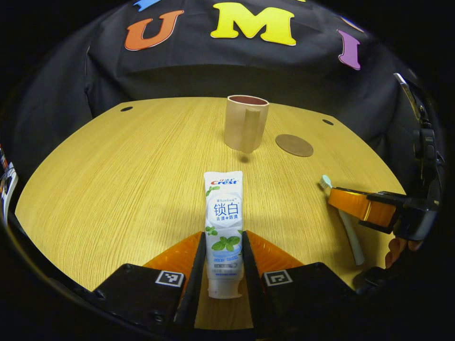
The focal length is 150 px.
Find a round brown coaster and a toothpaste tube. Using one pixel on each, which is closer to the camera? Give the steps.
Round brown coaster: pixel (294, 145), depth ≈ 29.6 cm
Toothpaste tube: pixel (223, 222), depth ≈ 13.7 cm
Depths: 13.7 < 29.6
Answer: toothpaste tube
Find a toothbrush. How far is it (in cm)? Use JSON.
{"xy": [347, 227], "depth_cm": 14.4}
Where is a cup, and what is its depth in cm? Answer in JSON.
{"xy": [246, 123], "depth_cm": 20.7}
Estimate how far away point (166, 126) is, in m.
0.327
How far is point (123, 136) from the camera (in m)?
0.289
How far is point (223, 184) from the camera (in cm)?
16.1
